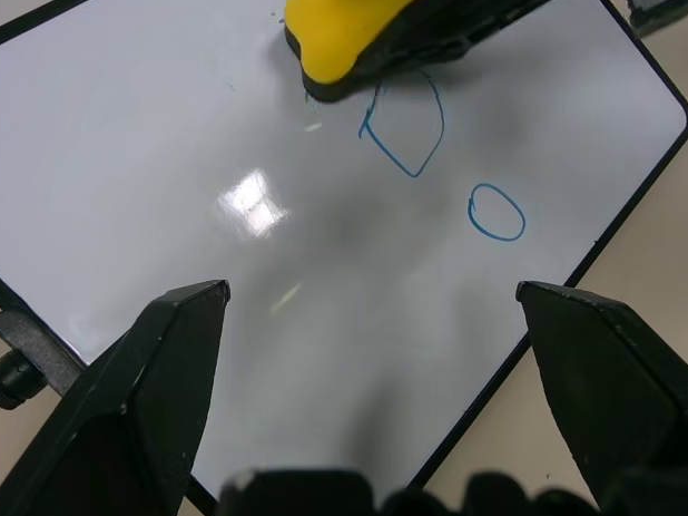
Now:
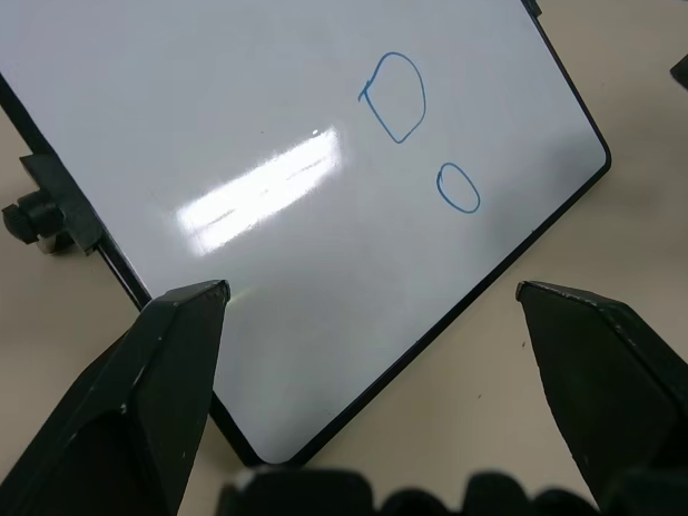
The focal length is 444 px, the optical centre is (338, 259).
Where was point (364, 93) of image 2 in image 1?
[365, 125]
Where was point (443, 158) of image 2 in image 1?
[474, 181]
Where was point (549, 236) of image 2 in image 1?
[619, 243]
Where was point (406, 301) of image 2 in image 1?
[447, 369]
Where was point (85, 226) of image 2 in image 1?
[67, 379]
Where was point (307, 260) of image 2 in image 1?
[323, 351]
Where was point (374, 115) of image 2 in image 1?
[380, 152]
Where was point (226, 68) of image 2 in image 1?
[194, 147]
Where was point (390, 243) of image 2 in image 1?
[419, 305]
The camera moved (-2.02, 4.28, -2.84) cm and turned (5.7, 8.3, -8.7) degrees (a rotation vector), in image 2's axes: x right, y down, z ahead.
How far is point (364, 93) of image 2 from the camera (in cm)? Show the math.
Same point in image 1: (365, 125)
Lens distortion: small
With the camera's turn undone = (365, 125) rotated by (-5.7, -8.3, 8.7) degrees = (317, 173)
Parallax in y = 173 - 93 = 80 px
Pixels from centre = 173 - 259 = -86 px
Depth = (focal length * move down - pixels from centre * move ahead) / parallax = (444 * 4.28 - (-86) * (-2.84)) / 80 = (1900.32 - 244.24) / 80 = 1656.08 / 80 = 20.7 cm
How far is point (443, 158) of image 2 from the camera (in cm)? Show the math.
Same point in image 1: (474, 181)
Lens distortion: small
With the camera's turn undone = (474, 181) rotated by (-5.7, -8.3, 8.7) degrees = (412, 243)
Parallax in y = 243 - 158 = 85 px
Pixels from centre = 243 - 259 = -16 px
Depth = (focal length * move down - pixels from centre * move ahead) / parallax = (444 * 4.28 - (-16) * (-2.84)) / 85 = (1900.32 - 45.44) / 85 = 1854.88 / 85 = 21.8 cm
